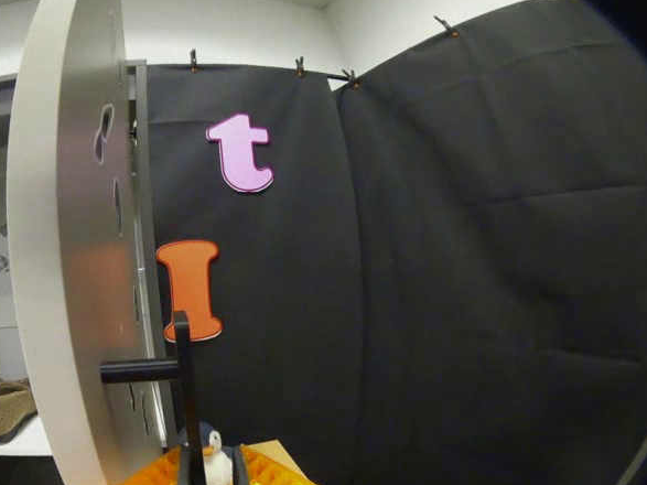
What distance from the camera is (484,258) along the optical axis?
0.831 meters

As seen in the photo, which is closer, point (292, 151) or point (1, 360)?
point (1, 360)

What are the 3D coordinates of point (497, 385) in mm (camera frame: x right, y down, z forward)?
(457, 354, 748)

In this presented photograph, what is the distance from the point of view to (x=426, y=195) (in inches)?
38.42

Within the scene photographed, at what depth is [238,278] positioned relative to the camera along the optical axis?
977 millimetres

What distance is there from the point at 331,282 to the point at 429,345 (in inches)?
14.04

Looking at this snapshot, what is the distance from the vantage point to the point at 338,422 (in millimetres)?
1043

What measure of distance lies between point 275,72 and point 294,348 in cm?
102.7

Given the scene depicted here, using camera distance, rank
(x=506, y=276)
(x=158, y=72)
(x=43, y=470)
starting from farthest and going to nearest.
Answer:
(x=158, y=72)
(x=506, y=276)
(x=43, y=470)

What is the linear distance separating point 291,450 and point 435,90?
1311 millimetres

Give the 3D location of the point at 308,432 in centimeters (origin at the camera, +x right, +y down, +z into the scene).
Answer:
(-1.0, 67.8, 100.2)

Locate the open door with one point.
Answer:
(67,254)

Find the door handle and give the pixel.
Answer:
[186, 417]

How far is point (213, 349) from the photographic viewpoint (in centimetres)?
92.6

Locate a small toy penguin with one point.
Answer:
(215, 461)

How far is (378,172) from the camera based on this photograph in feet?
3.664

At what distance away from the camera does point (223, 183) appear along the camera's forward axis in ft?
3.227

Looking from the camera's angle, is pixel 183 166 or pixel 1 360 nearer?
pixel 1 360

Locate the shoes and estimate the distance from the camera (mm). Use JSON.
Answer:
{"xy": [4, 408], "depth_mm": 287}

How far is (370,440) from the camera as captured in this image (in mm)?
1035

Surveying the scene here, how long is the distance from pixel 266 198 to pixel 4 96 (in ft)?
2.499
